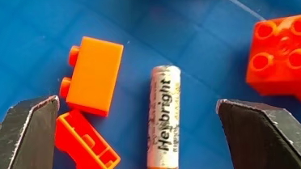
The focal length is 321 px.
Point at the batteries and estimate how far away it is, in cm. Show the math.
Pixel: (165, 118)
Endpoints: (149, 118), (180, 119)
Apparent span = √((180 - 149)² + (119 - 118)²) = 31 px
Physical span ≈ 1.5 cm
Distance from the camera = focal length × physical span / apparent span = 321 × 1.5 / 31 = 15.5 cm
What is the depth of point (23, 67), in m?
0.169
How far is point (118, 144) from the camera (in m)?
0.161
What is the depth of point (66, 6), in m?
0.178
